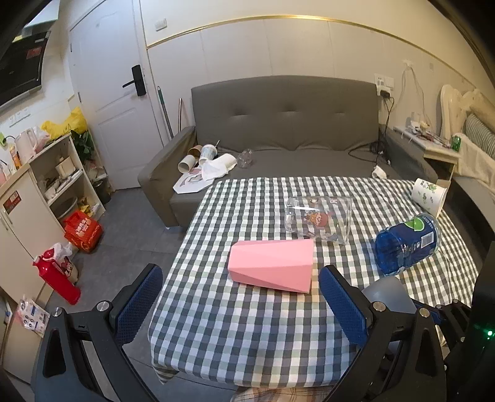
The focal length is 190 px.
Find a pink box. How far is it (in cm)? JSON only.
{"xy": [277, 264], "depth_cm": 19.6}
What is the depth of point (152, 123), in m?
1.226
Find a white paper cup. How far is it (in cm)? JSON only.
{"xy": [208, 152], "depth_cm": 100.8}
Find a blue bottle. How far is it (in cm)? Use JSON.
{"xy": [392, 249], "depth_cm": 18.9}
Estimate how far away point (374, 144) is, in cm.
92.3
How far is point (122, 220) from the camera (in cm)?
130.5
